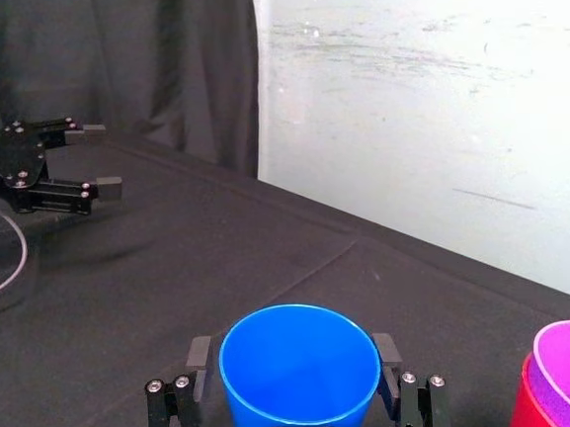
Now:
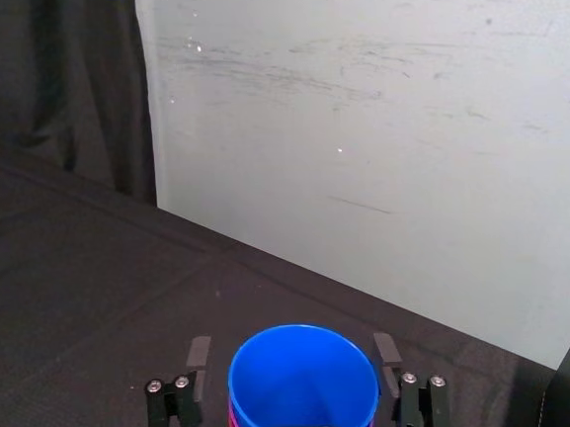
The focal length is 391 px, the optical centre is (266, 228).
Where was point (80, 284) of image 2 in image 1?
[229, 258]
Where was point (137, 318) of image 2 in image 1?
[298, 296]
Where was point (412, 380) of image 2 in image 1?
on the gripper
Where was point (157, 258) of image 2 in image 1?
[300, 238]
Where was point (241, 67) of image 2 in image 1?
[363, 51]
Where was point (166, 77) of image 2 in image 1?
[277, 65]
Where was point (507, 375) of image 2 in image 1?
out of view
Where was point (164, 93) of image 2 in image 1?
[274, 82]
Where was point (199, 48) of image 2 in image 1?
[316, 33]
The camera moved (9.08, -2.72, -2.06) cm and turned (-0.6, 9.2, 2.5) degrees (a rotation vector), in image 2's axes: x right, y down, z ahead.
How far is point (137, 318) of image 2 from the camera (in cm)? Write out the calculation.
Same point in image 1: (298, 296)
Lens distortion: small
With the camera's turn undone = (298, 296) rotated by (0.6, -9.2, -2.5) degrees = (238, 292)
Shift in x = 238 - 137 = 101 px
Pixels from centre = 238 - 266 = -28 px
Depth = (focal length · move right - pixels from centre · move ahead) / shift = (391 · 9.08 - (-28) · (-2.06)) / 101 = (3550.28 - 57.68) / 101 = 3492.6 / 101 = 34.6 cm
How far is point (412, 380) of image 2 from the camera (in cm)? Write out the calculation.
Same point in image 1: it moves with the camera, so can't triangulate
Estimated depth ≈ 15.1 cm
